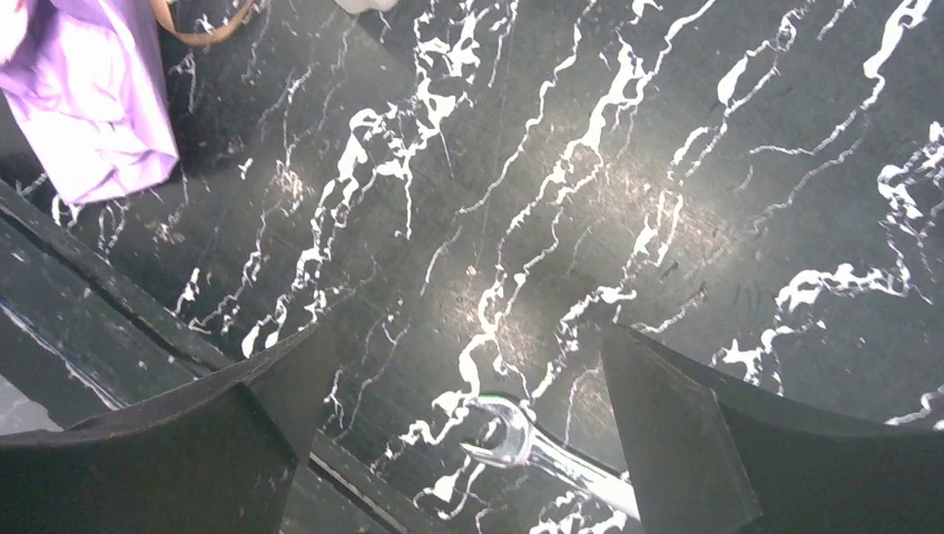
From the tan ribbon near 195,39, the jaws are off to the right as seen in the photo.
Relative to the gathered wrapping paper near 84,71, the gripper is on the right.
